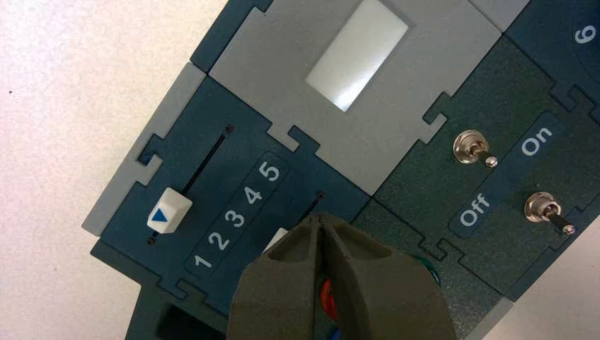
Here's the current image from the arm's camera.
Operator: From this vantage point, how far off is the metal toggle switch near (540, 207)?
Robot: 6.1 inches
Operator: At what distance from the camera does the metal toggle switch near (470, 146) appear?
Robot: 5.8 inches
